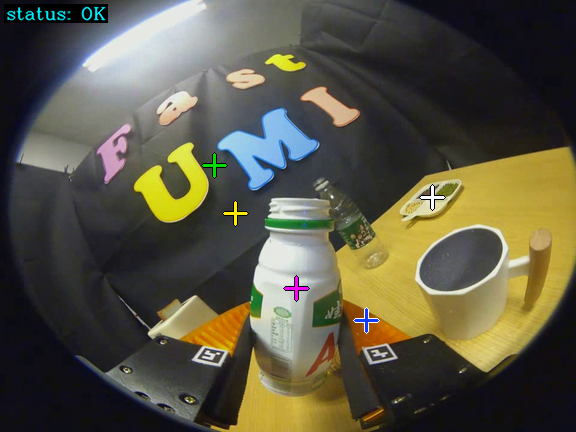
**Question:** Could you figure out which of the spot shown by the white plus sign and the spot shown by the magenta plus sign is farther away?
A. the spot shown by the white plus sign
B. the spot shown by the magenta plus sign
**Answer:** A

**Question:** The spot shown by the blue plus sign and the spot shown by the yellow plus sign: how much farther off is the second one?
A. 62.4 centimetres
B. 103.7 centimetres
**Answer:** A

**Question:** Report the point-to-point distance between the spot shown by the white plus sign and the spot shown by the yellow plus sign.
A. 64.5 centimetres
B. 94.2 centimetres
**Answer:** A

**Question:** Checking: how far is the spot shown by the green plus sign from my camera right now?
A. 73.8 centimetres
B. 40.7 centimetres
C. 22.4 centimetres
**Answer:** A

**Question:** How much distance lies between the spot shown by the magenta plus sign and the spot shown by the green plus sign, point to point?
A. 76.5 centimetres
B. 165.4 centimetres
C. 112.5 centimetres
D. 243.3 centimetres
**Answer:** A

